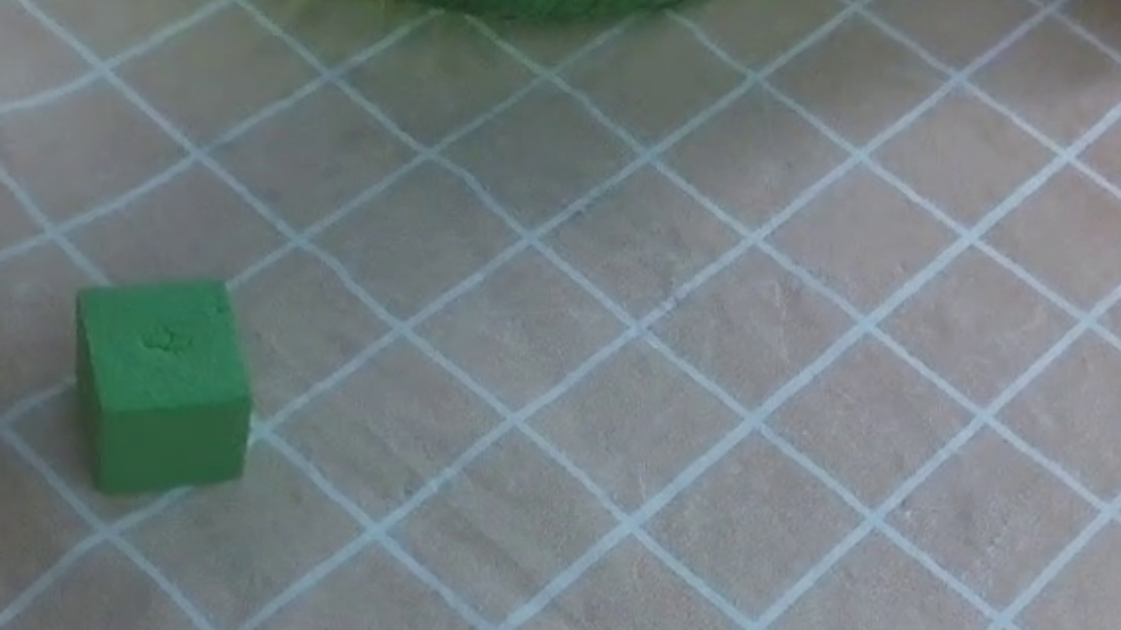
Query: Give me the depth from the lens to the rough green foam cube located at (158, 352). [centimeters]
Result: 40.1
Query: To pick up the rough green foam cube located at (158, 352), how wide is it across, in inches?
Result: 1.5
